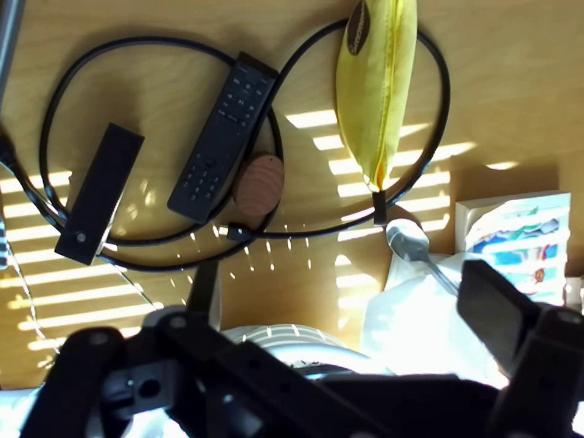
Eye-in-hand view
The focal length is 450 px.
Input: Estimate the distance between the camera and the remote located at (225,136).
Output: 47.0cm
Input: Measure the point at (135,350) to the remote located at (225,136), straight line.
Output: 38.3cm
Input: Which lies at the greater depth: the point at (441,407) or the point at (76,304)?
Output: the point at (76,304)
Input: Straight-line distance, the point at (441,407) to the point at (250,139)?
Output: 42.6cm
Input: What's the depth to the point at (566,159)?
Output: 55.3cm
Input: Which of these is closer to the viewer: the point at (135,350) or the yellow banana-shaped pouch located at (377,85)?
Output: the point at (135,350)
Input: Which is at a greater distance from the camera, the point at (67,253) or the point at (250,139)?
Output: the point at (250,139)
